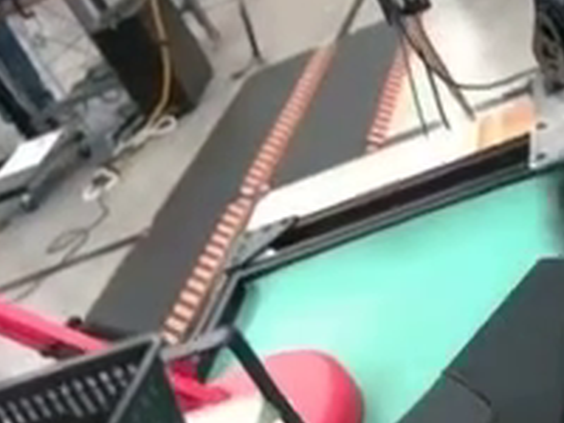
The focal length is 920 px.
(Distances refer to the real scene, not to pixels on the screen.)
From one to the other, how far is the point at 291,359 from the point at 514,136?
28.6 cm

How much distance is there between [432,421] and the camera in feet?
0.217

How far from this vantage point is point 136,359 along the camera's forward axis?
399 mm

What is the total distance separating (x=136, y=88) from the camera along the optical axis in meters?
4.547

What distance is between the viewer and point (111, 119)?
4.606 meters

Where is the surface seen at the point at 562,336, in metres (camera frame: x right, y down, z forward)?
(0.025, 0.011, 0.079)

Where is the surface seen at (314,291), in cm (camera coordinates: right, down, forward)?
(3.0, 6.7, 78.7)

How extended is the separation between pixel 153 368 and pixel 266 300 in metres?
0.432

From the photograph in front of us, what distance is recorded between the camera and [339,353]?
69.0 centimetres

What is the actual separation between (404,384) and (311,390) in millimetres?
61

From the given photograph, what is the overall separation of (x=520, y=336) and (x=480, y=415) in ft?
0.051

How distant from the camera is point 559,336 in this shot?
7.9 centimetres

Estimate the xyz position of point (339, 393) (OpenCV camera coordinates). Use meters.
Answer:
(0.040, 0.119, 0.616)

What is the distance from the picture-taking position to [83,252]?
3.619 metres

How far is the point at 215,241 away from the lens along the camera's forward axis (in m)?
3.091

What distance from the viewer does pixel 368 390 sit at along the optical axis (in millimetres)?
638
